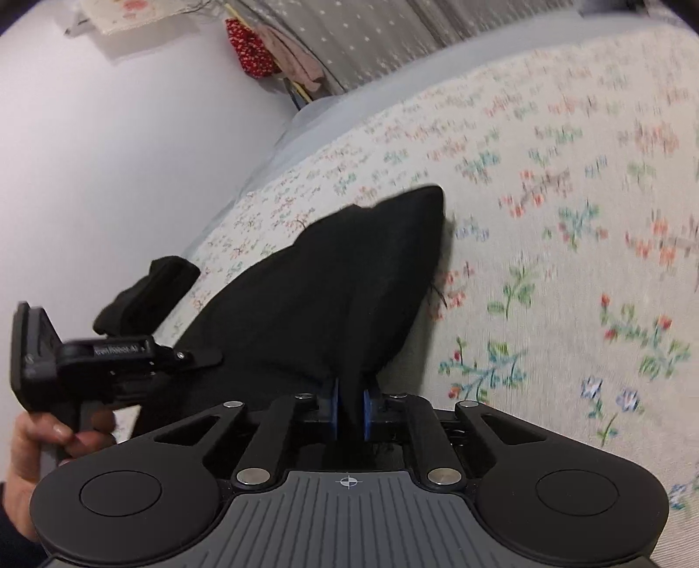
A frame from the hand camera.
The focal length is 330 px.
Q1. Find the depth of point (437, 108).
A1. 0.392 m

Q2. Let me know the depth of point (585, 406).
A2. 0.092 m

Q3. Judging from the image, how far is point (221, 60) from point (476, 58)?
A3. 1.971 m

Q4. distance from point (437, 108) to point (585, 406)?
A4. 0.434 m

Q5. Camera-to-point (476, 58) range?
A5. 0.521 m

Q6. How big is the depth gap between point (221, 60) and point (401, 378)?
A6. 1.497 m

